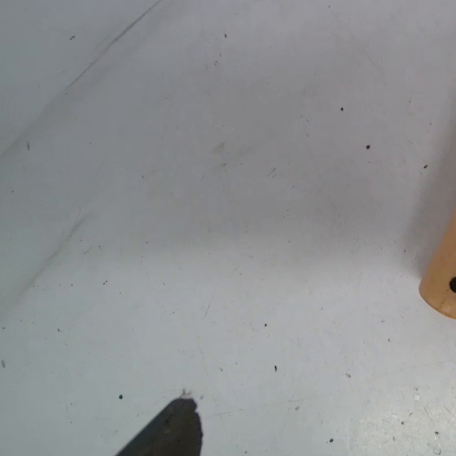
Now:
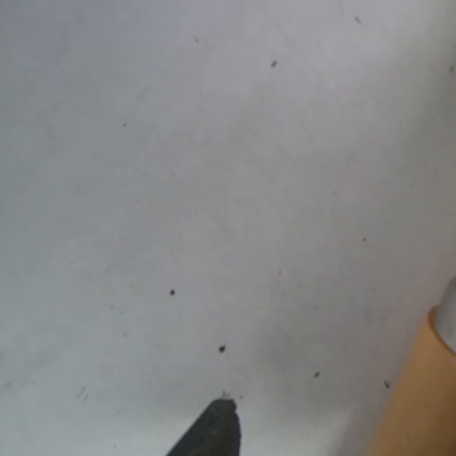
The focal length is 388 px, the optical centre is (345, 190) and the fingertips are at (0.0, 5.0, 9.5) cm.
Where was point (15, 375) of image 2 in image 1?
[230, 158]
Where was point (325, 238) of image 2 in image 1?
[440, 81]
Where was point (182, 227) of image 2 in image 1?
[354, 69]
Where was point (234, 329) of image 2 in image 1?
[377, 134]
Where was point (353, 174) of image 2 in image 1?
out of view
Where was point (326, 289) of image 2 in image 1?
[437, 113]
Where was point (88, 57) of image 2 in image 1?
out of view
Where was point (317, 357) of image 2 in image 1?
[426, 156]
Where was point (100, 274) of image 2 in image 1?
[298, 95]
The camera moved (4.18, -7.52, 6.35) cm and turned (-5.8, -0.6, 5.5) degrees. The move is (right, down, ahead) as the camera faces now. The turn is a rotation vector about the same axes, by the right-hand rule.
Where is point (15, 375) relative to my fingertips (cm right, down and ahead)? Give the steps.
Match in image 1: (230, 158)
Lens distortion: small
Corrected for the turn = (230, 158) rotated by (5.8, 0.6, -5.5) degrees = (229, 129)
Shift in y = 129 - 375 = -246 px
Pixels from centre = 129 - 190 = -61 px
Depth = (focal length * move down - pixels from centre * move ahead) / shift = (388 * (-7.52) - (-61) * 6.35) / (-246) = (-2917.76 - (-387.35)) / (-246) = -2530.41 / (-246) = 10.3 cm
Right of the camera ≈ -8.8 cm
Down from the camera ≈ 4.6 cm
Offset = (right, down, depth) - fingertips = (-8.8, 4.6, 10.3) - (0.0, 5.0, 9.5) = (-8.8, -0.4, 0.8) cm
Between the fingers? no
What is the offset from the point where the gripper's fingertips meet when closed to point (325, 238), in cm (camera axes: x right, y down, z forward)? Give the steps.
Match in image 1: (440, 81)
Lens distortion: small
Corrected for the turn = (440, 81) rotated by (5.8, 0.6, -5.5) degrees = (435, 28)
Shift in y = 28 - 238 = -210 px
Pixels from centre = 28 - 190 = -162 px
Depth = (focal length * move down - pixels from centre * move ahead) / shift = (388 * (-7.52) - (-162) * 6.35) / (-210) = (-2917.76 - (-1028.7)) / (-210) = -1889.06 / (-210) = 9.0 cm
Right of the camera = (x - centre x) * depth / focal length = (325 - 345) * 9.0 / 388 = -0.5 cm
Down from the camera = (y - centre y) * depth / focal length = (238 - 190) * 9.0 / 388 = 1.1 cm
Offset = (right, down, depth) - fingertips = (-0.5, 1.1, 9.0) - (0.0, 5.0, 9.5) = (-0.5, -3.9, -0.5) cm
Between the fingers? no
